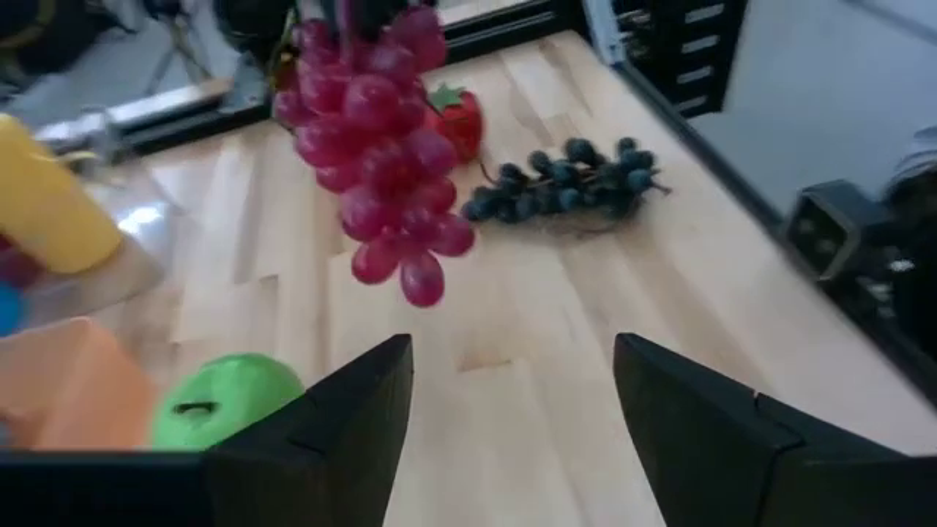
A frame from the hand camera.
Operator: If the robot picked up the red strawberry at (x=457, y=123), which way would it have to carry it in the image to reach the green apple, down or up?
A: down
B: up
Robot: A
Operator: which direction does the red strawberry at (x=457, y=123) need to be dragged to reach the green apple, right or left?
A: left
B: right
Robot: A
Operator: Is a 3 inches forward movement of the gripper going to overshoot the green apple with the fingertips?
A: Yes
B: No
Robot: B
Operator: Would the gripper's fingertips be short of the red strawberry at (x=457, y=123) after a 6.6 inches push forward?
A: No
B: Yes
Robot: B
